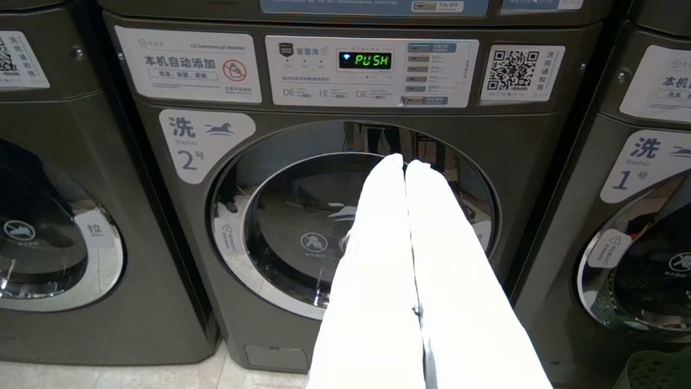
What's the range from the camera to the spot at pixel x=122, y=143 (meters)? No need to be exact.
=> approx. 0.81 m
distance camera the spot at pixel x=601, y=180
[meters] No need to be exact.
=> approx. 0.75 m
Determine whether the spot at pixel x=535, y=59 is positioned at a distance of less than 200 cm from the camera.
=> yes
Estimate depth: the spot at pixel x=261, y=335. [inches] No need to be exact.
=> approx. 45 in
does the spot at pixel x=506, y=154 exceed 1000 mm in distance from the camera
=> no
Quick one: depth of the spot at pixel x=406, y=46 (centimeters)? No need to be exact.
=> approx. 62 cm
